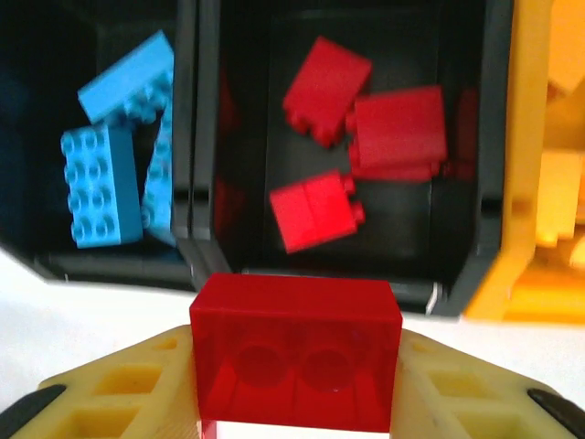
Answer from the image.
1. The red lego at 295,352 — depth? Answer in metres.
approx. 0.080 meters
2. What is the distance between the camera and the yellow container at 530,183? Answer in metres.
approx. 0.127 meters
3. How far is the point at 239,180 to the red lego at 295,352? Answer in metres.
approx. 0.114 meters
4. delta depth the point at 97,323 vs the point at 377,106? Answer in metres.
approx. 0.087 meters
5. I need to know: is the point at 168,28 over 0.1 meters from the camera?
yes
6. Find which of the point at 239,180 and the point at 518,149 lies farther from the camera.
the point at 239,180
